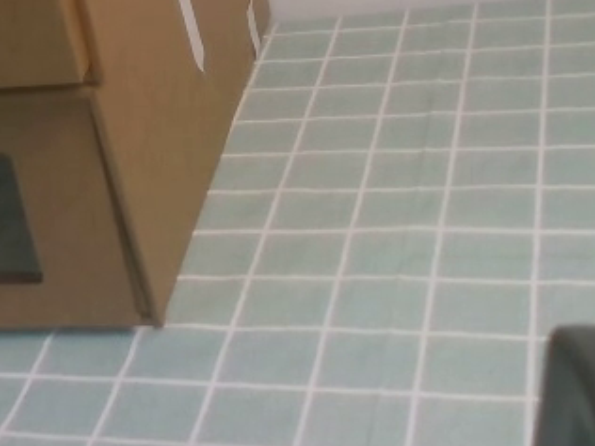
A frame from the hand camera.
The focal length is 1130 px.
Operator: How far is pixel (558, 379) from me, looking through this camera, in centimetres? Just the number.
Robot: 11.4
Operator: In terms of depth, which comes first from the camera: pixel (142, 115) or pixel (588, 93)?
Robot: pixel (142, 115)
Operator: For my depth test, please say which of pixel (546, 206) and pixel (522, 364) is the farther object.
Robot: pixel (546, 206)
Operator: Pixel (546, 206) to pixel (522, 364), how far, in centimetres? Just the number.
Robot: 11.8
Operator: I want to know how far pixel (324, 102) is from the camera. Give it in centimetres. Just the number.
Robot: 73.3
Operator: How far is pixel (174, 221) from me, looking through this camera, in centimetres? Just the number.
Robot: 60.6
